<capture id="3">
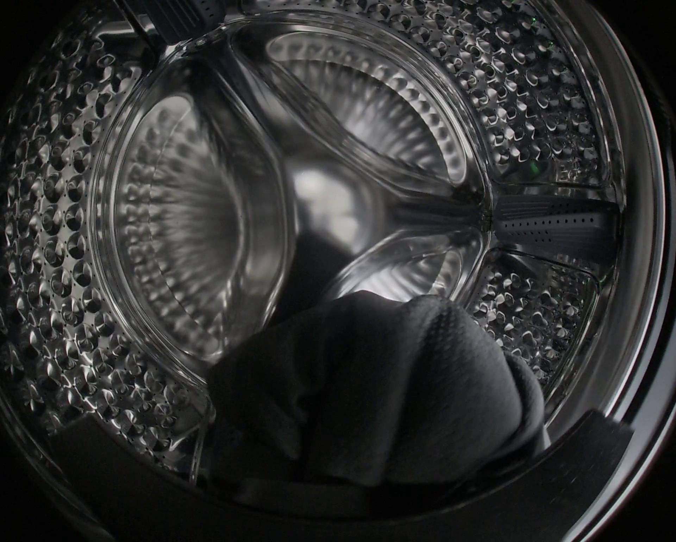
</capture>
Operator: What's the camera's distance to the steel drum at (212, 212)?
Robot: About 5.0 inches
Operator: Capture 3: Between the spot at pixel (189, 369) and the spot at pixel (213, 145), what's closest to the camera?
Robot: The spot at pixel (213, 145)
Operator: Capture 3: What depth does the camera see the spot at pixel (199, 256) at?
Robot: About 5.4 inches
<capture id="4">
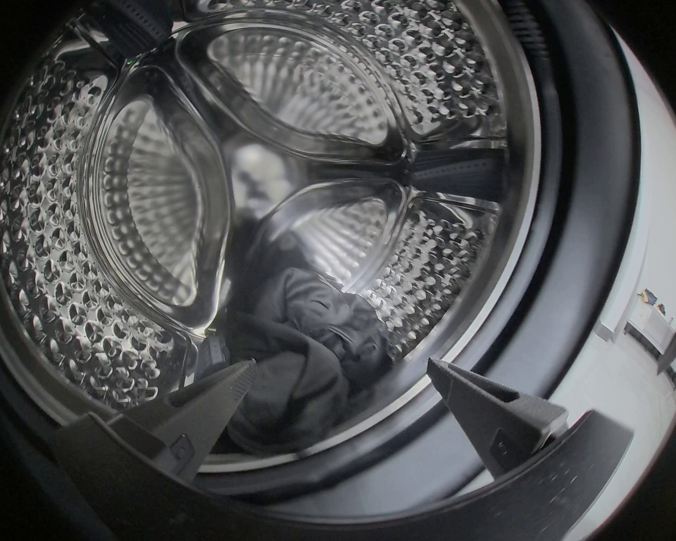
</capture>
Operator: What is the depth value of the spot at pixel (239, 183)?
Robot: About 6.9 inches
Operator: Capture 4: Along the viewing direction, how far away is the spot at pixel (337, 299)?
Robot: About 9.6 inches
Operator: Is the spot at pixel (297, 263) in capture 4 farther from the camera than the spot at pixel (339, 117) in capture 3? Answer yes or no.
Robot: Yes
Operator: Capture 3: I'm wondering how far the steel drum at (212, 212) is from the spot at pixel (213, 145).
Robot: About 2.2 inches
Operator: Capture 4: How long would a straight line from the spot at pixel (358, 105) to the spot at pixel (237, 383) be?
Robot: About 13.9 inches
